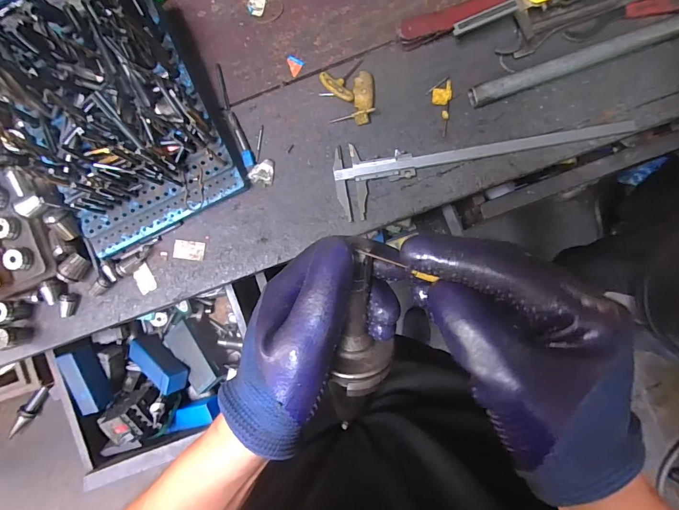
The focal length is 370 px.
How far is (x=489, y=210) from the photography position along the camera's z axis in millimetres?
548

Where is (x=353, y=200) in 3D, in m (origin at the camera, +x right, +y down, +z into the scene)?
(0.020, -0.075, 0.512)

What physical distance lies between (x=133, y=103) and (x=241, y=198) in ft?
0.568

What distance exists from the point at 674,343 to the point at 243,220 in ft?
2.019

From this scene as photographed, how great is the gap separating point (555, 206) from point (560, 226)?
0.230ft

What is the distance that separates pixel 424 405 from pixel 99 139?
0.496 meters

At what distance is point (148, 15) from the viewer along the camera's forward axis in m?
0.467

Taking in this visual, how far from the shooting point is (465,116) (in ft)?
1.682

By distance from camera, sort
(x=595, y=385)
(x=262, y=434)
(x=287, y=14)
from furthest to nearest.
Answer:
(x=287, y=14) > (x=262, y=434) > (x=595, y=385)

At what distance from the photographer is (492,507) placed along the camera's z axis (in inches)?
8.83

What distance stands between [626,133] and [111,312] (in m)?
0.746

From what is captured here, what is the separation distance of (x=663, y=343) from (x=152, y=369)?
75.5cm

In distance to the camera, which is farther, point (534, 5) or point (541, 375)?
point (534, 5)

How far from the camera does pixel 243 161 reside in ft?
1.708

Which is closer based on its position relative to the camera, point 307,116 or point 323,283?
point 323,283

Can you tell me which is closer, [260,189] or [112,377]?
[260,189]

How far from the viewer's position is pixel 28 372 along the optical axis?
2.133 ft

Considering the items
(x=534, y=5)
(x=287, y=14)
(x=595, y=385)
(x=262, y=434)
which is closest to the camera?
(x=595, y=385)

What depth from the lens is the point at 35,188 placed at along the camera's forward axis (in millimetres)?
497

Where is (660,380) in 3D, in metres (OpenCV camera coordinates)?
(1.036, 0.404, 1.193)

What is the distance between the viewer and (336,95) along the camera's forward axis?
20.14 inches

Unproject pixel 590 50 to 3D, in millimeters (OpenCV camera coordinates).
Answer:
(322, -263, 475)

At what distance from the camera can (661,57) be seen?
491 mm
